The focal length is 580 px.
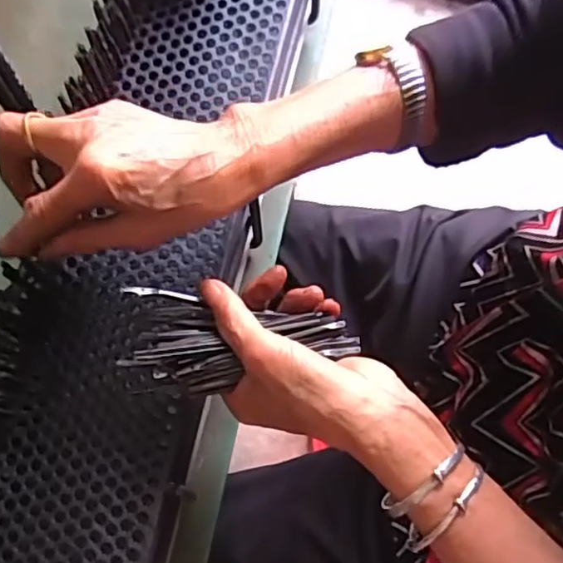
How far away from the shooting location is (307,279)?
0.608m

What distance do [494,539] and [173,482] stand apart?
0.196 metres

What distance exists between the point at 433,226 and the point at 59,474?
38.9 centimetres

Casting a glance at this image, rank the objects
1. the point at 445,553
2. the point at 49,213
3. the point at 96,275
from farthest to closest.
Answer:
the point at 96,275 → the point at 49,213 → the point at 445,553

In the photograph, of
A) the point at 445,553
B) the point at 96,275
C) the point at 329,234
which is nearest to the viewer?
the point at 445,553

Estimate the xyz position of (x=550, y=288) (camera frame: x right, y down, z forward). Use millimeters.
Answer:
(179, 9, 400)

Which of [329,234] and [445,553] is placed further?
[329,234]

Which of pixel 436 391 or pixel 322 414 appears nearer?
pixel 322 414

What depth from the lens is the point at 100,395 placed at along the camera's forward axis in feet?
1.260

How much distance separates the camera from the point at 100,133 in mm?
328

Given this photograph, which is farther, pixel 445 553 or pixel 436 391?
pixel 436 391

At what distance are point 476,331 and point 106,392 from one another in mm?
268

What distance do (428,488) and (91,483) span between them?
215mm

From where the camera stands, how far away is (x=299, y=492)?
1.679ft

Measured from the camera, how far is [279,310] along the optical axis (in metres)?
0.369

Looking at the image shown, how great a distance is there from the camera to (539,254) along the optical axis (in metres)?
0.455

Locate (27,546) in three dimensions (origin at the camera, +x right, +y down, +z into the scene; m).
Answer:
(-0.163, 0.171, 0.344)

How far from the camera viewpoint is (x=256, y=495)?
0.527 metres

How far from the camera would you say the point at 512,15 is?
0.390 metres

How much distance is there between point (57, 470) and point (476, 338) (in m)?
0.309

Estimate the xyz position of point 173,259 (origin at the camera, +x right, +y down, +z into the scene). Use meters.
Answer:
(-0.075, -0.010, 0.417)

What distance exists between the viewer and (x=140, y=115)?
0.355 metres

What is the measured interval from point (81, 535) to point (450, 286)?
14.23 inches
